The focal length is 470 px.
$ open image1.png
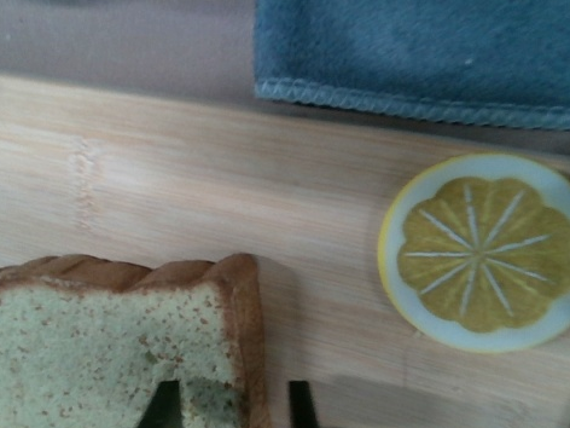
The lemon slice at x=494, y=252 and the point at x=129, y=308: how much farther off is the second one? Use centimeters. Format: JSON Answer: {"value_cm": 2.6}
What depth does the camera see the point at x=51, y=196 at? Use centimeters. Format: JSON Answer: {"value_cm": 17.7}
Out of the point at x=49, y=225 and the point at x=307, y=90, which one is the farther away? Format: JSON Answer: {"value": "point at x=49, y=225"}
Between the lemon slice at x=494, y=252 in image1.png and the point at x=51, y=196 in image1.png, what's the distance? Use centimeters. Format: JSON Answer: {"value_cm": 15.6}
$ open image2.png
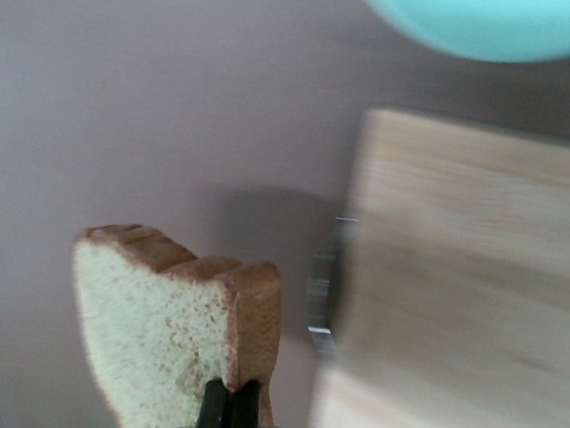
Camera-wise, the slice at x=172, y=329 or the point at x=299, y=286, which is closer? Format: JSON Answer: {"value": "slice at x=172, y=329"}
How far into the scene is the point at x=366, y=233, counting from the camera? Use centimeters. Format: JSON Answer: {"value_cm": 26.9}
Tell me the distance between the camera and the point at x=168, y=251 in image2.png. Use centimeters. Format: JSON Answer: {"value_cm": 18.6}
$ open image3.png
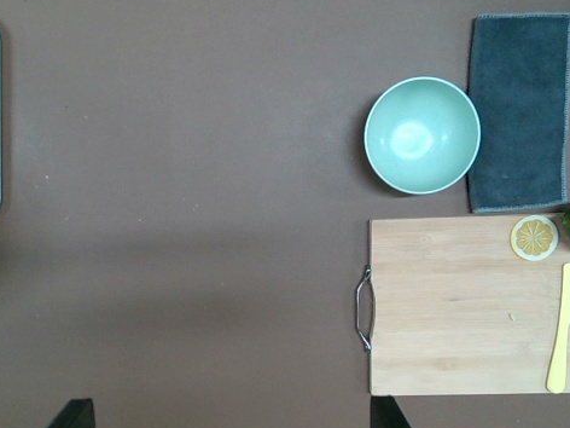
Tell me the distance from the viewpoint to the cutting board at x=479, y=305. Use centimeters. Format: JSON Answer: {"value_cm": 61.0}
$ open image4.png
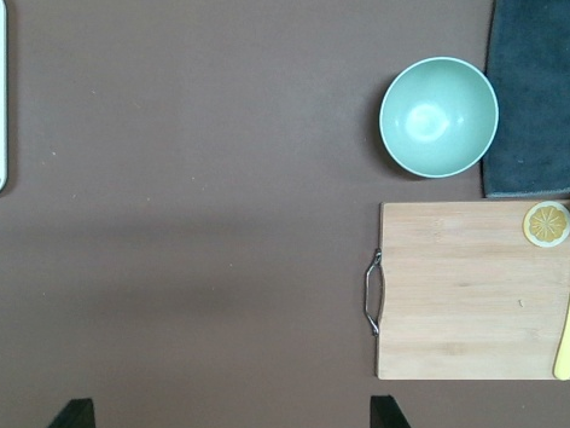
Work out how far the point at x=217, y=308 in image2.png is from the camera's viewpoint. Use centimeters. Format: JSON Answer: {"value_cm": 14.8}
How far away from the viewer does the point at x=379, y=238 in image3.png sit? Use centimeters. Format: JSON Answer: {"value_cm": 60.3}
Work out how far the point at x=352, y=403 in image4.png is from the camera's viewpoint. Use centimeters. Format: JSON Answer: {"value_cm": 63.1}
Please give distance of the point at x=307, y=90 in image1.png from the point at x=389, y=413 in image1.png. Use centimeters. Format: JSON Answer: {"value_cm": 11.0}
